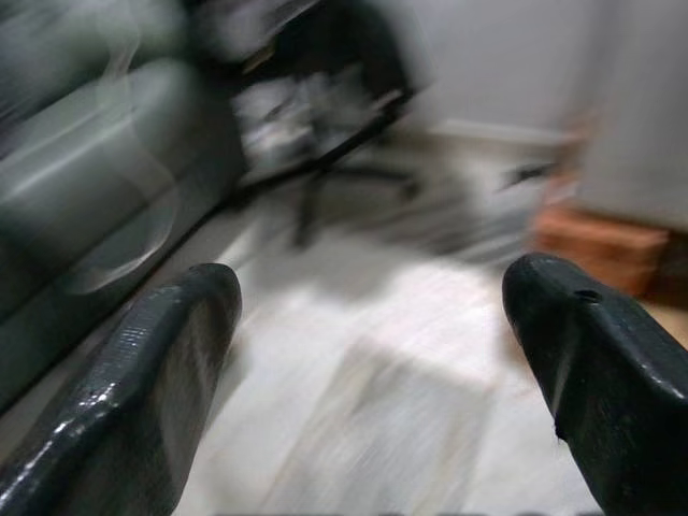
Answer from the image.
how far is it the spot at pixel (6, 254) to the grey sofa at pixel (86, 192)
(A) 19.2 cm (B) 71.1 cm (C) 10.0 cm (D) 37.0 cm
(A) 19.2 cm
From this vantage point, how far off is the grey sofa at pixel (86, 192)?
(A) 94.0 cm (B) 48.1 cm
(A) 94.0 cm
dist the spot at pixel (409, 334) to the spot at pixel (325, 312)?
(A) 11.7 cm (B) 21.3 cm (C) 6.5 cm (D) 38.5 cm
(B) 21.3 cm
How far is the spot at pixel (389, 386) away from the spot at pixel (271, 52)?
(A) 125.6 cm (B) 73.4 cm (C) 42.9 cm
(B) 73.4 cm
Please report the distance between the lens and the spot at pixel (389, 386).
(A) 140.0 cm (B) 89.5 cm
(B) 89.5 cm
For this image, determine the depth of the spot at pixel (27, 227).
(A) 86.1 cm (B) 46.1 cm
(A) 86.1 cm
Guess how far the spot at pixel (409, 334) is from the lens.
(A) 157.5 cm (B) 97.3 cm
(B) 97.3 cm
